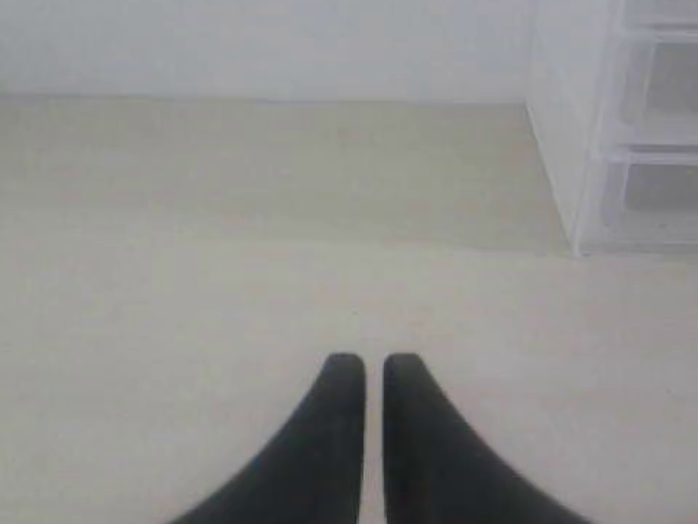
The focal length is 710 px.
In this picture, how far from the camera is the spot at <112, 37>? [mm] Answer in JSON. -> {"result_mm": 673}
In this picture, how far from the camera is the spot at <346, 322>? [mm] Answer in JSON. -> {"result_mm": 417}
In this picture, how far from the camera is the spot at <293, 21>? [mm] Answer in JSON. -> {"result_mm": 644}
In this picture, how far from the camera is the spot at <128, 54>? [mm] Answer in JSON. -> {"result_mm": 681}
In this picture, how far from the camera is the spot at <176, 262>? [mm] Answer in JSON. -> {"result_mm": 473}
